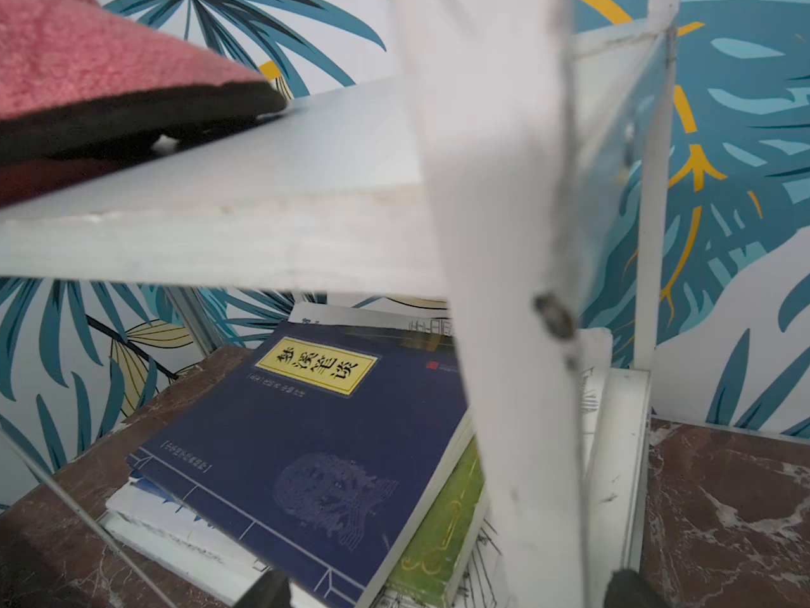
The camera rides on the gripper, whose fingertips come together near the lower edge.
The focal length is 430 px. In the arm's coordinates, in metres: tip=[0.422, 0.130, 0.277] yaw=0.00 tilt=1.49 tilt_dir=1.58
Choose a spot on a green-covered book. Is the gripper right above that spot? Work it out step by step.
Green-covered book: pixel (451, 526)
Spot straight below the gripper: (448, 590)
Error right in the picture ≈ -0.011 m
Error up in the picture ≈ 0.063 m
Picture right, in the arm's axes = (cos(yaw), sin(yaw)) = (cos(0.00), sin(0.00)) = (1.000, 0.000)
Picture up, in the arm's axes = (-sin(yaw), cos(yaw)) = (0.000, 1.000)
Move = error right * picture right + error up * picture up = -0.011 * (1.000, 0.000) + 0.063 * (0.000, 1.000) = (-0.011, 0.063) m
Target = tip + move = (0.422, 0.130) + (-0.011, 0.063) = (0.411, 0.193) m
Distance to move = sqrt((-0.011)^2 + 0.063^2) = 0.064 m
Lined up (within 0.02 m)? 0.064 >= 0.02, so no
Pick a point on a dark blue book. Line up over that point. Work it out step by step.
Dark blue book: pixel (310, 459)
Spot straight below the gripper: (448, 590)
Error right in the picture ≈ -0.081 m
Error up in the picture ≈ 0.102 m
Picture right, in the arm's axes = (cos(yaw), sin(yaw)) = (cos(0.00), sin(0.00)) = (1.000, 0.000)
Picture up, in the arm's axes = (-sin(yaw), cos(yaw)) = (0.000, 1.000)
Move = error right * picture right + error up * picture up = -0.081 * (1.000, 0.000) + 0.102 * (0.000, 1.000) = (-0.081, 0.102) m
Target = tip + move = (0.422, 0.130) + (-0.081, 0.102) = (0.341, 0.232) m
Distance to move = sqrt((-0.081)^2 + 0.102^2) = 0.130 m
Lined up before moving (within 0.02 m)? 0.130 >= 0.02, so no
